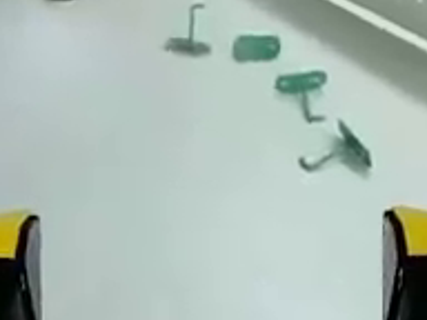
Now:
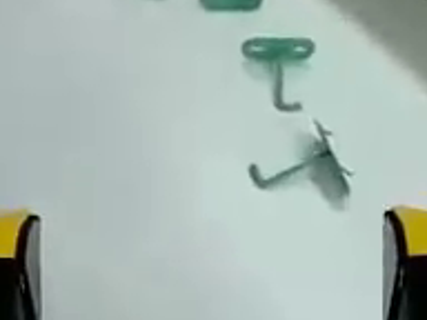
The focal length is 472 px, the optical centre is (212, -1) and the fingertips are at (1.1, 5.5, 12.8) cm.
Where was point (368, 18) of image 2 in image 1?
[361, 57]
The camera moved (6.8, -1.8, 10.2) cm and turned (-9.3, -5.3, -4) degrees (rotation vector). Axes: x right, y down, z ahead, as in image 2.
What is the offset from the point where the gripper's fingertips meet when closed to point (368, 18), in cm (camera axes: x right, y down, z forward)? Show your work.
Match in image 1: (361, 57)
Lens distortion: too large to triangulate
Depth by eye ≈ 32.0 cm
Right of the camera ≈ 11.0 cm
Down from the camera ≈ 1.4 cm
Offset = (right, down, depth) − fingertips = (11.0, 1.4, 32.0) − (1.1, 5.5, 12.8) = (9.9, -4.1, 19.2) cm
Between the fingers? no
